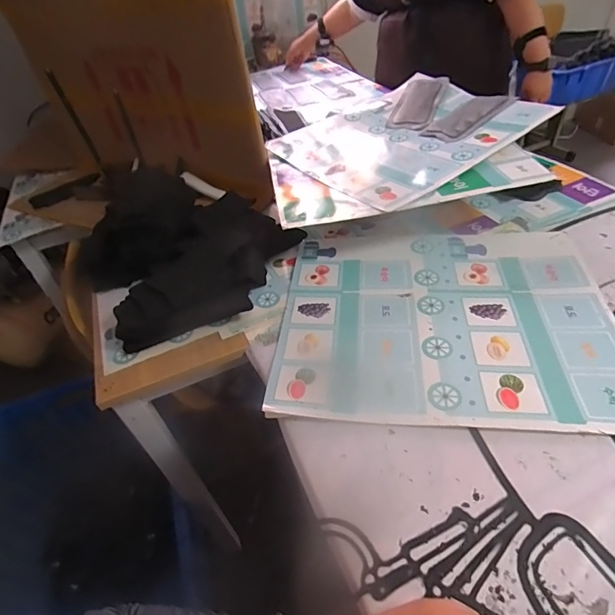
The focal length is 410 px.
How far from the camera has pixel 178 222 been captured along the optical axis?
0.705m

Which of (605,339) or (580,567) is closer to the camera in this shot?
(580,567)

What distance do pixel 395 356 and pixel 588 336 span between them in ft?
0.875

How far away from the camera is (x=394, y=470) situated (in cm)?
45.2

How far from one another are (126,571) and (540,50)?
1749 millimetres

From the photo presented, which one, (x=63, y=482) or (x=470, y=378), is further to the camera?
(x=63, y=482)

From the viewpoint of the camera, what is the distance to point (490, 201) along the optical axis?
835 mm

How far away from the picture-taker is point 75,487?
1109 mm

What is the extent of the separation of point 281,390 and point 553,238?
1.802ft

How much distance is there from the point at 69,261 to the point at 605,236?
1041 mm

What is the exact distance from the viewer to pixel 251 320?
64.3 cm

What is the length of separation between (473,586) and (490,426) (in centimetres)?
16.8

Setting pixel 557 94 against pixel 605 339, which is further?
pixel 557 94

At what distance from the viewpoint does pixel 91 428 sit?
1.144 meters

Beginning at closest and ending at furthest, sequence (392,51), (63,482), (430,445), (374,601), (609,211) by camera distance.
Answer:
(374,601), (430,445), (609,211), (63,482), (392,51)

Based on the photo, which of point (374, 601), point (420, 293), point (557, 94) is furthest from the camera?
point (557, 94)

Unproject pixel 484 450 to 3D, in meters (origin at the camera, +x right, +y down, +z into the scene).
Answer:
(0.200, 0.161, 0.458)

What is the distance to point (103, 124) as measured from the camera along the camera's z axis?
93.8cm

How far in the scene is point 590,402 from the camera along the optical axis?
48.8 centimetres

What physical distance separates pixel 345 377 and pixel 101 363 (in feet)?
1.210

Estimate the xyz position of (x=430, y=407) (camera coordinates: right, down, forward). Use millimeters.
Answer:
(150, 123, 497)

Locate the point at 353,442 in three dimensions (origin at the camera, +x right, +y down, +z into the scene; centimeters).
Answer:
(5.5, 15.9, 48.0)

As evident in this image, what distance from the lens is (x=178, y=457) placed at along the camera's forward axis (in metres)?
0.798
